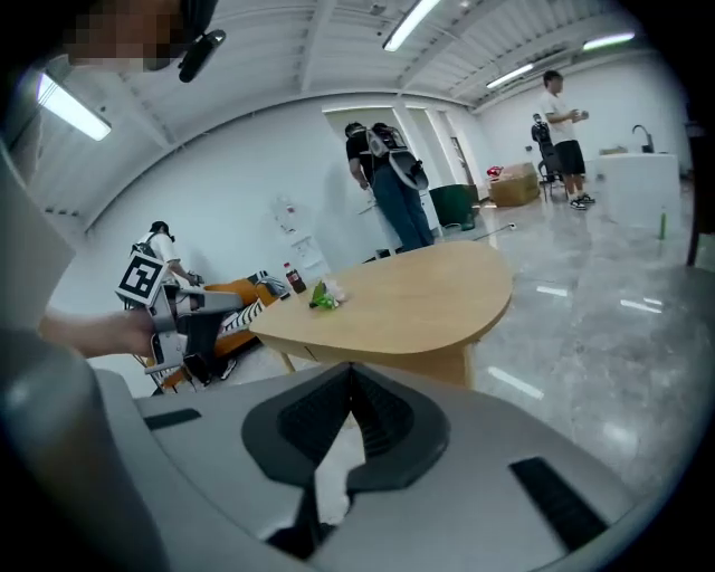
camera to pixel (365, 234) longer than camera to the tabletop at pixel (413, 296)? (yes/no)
yes
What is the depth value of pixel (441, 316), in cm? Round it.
25
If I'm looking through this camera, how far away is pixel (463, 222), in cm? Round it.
209
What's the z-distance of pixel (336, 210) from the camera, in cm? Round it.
218
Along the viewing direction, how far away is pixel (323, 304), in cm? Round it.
49
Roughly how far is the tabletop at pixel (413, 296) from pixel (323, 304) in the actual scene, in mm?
260
